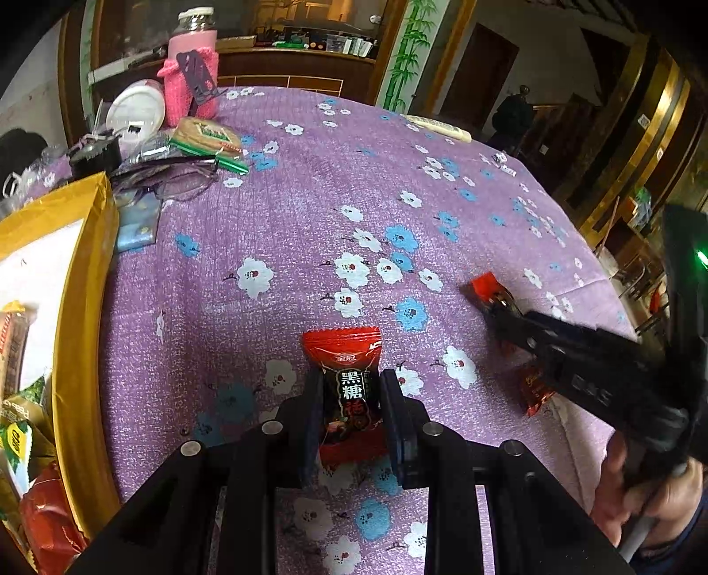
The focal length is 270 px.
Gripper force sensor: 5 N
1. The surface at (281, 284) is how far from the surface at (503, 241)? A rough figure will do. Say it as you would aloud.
Twenty-four centimetres.
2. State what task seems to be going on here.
A gripper seems to be picking up small wrapped snacks from a table, perhaps to sort them into the box.
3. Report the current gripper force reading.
The gripper force sensor reads 5 N.
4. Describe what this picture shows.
A black two-jaw gripper is at a small red and black packet on a purple flowered tablecloth, with an open box of snacks on the left, a hand holding another black device on the right, and assorted items at the back of the table.
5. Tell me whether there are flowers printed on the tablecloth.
Yes, there are.
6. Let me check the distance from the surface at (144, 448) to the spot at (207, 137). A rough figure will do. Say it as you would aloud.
Twenty-five centimetres.
